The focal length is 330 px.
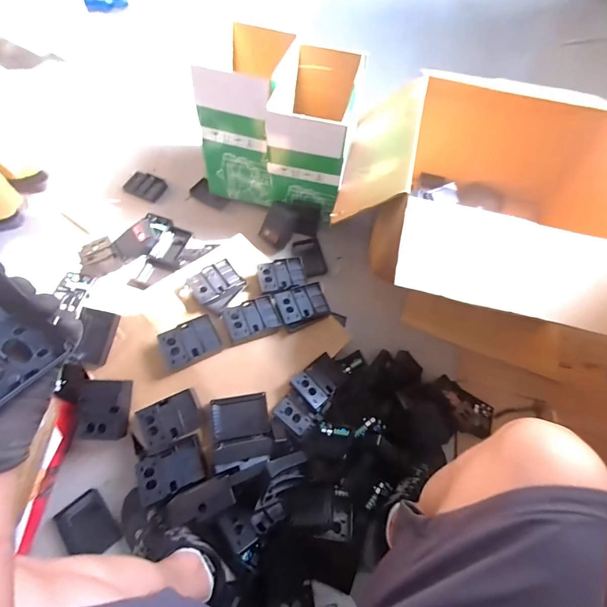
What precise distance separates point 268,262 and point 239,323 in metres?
0.209

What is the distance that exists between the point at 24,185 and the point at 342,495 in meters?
1.161

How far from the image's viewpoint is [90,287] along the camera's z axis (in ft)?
2.934

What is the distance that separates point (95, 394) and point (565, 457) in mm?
807

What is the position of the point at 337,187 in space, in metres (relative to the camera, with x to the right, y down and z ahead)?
(0.095, -0.325, 0.922)

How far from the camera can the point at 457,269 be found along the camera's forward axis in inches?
25.70

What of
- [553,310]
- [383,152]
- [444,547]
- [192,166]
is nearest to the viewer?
[444,547]

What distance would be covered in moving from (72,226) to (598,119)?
1517mm

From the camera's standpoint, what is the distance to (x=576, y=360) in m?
0.911

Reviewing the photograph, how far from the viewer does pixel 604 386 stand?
879mm

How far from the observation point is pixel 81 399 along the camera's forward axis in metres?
0.689

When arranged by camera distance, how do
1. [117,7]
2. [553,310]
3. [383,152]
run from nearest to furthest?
[553,310], [383,152], [117,7]

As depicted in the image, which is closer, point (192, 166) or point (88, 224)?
point (88, 224)

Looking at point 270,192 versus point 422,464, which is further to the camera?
point 270,192

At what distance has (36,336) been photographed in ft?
0.892

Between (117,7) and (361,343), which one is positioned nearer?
(361,343)

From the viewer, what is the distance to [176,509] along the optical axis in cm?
62.9

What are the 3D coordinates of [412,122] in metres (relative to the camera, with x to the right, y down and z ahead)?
(0.265, -0.442, 0.801)

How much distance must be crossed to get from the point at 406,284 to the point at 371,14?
200.2cm

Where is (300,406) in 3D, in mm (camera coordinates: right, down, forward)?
(-8, 240, 766)

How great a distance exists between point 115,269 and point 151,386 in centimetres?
38.1

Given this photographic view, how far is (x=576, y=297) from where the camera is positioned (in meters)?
0.643

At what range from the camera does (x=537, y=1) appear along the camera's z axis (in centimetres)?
188.0
